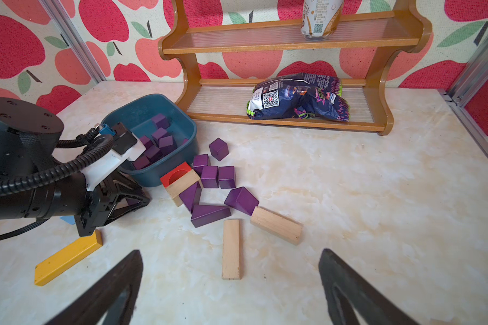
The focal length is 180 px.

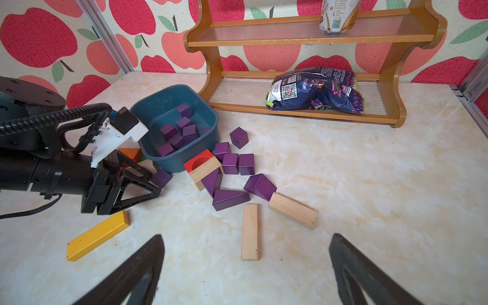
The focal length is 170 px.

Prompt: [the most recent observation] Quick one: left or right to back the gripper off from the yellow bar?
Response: right

